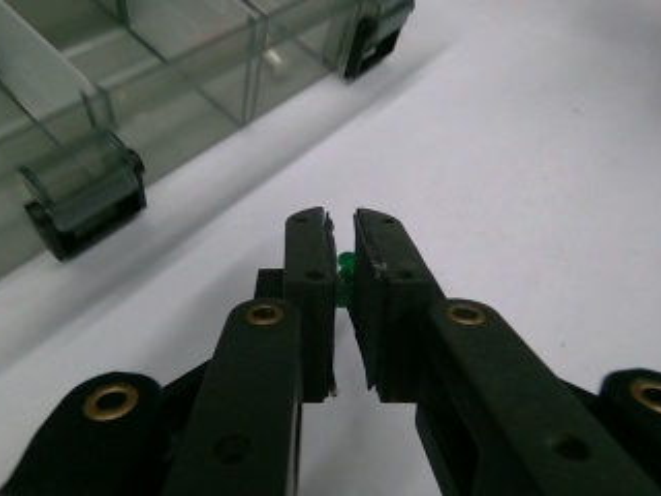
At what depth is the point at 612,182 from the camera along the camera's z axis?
181 millimetres

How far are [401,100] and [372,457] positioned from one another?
12.9 centimetres

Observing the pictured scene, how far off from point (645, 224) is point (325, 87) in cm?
13.1

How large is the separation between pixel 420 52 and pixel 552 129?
2.52 inches

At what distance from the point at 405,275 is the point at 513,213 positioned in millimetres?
99

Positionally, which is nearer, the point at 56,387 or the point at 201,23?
the point at 56,387

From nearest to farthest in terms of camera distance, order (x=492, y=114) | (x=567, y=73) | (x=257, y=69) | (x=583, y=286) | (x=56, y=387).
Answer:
(x=56, y=387) < (x=257, y=69) < (x=583, y=286) < (x=492, y=114) < (x=567, y=73)

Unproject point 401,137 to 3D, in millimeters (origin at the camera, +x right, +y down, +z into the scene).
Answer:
(26, -41, 166)

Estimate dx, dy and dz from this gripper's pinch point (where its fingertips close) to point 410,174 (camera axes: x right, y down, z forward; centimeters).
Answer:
(2.7, -2.1, 5.0)

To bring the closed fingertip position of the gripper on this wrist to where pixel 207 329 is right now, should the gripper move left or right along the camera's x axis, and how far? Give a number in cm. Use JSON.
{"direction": "left", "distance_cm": 3.2}

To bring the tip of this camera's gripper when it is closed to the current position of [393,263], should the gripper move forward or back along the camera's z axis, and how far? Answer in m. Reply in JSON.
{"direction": "back", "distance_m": 0.029}

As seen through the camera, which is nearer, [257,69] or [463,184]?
[257,69]

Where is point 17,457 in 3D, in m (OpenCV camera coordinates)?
(-0.067, 0.045, 0.092)

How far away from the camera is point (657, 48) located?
244 millimetres

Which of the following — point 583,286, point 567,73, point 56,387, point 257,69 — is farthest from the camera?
point 567,73

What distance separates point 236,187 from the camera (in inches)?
5.45

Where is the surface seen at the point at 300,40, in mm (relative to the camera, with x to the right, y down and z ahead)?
(-9, -64, 137)

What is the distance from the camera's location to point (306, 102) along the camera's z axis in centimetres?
16.4

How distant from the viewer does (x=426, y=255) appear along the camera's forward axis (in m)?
0.14

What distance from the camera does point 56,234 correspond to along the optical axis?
0.10m

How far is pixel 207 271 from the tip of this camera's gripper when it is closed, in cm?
3.9

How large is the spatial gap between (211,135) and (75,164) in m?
0.05

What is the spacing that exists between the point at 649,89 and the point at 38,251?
0.870 ft

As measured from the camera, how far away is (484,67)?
200 mm

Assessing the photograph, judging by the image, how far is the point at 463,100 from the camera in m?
0.18

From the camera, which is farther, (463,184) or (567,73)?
(567,73)

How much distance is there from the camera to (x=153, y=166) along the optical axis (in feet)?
0.41
